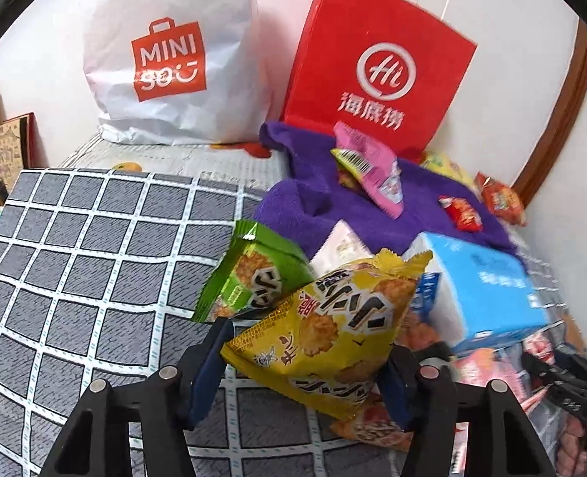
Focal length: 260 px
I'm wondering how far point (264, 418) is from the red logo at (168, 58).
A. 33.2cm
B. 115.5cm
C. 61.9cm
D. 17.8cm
A

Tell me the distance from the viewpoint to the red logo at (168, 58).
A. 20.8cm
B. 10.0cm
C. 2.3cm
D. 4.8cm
A

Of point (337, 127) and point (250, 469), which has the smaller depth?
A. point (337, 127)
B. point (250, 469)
B

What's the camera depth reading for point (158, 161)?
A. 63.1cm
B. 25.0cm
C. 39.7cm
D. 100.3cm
B

